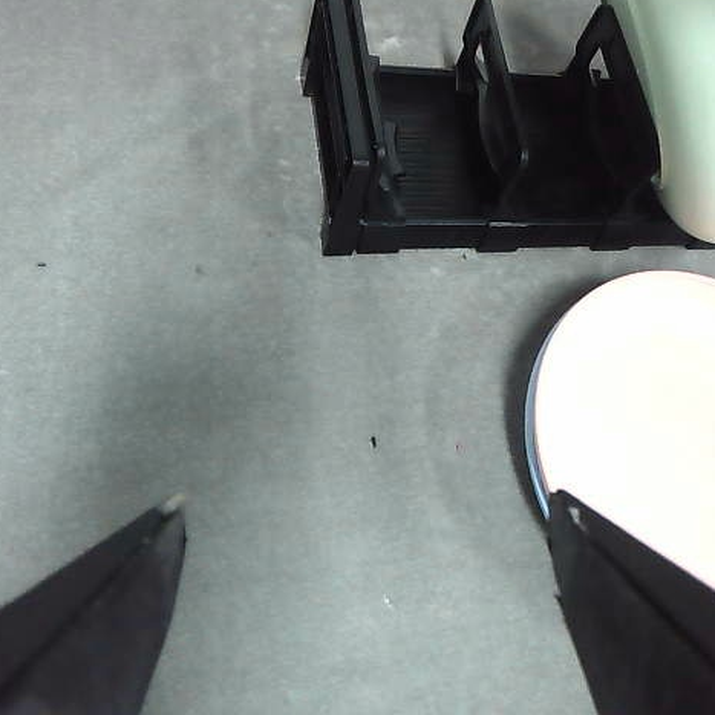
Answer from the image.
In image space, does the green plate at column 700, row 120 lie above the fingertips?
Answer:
Yep.
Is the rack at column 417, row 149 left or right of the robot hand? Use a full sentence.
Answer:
For alignment with the rack at column 417, row 149, the direction of travel is right.
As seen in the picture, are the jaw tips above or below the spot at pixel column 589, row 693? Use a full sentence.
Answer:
In the picture, the jaw tips are above the spot at pixel column 589, row 693.
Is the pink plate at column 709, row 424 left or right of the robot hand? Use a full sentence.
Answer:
For alignment with the pink plate at column 709, row 424, the direction of travel is right.
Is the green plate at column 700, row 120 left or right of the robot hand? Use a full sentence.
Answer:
For alignment with the green plate at column 700, row 120, the direction of travel is right.
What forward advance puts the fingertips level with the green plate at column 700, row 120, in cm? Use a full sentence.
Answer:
The remaining forward travel before the fingers are even with the green plate at column 700, row 120 is 19.0 cm.
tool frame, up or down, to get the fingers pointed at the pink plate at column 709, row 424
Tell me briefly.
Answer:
Move the gripper down.
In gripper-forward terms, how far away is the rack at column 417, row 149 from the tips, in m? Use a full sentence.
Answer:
Moving straight along its axis, the tool tip reaches the level of the rack at column 417, row 149 after 0.314 m.
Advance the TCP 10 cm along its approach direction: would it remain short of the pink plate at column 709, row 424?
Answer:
Yep
